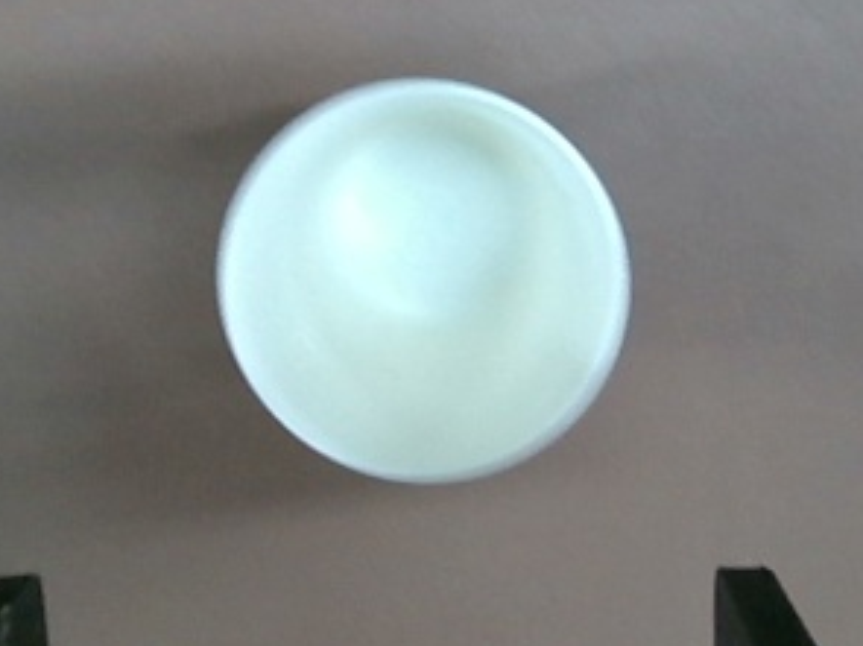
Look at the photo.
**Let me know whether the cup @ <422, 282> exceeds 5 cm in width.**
yes

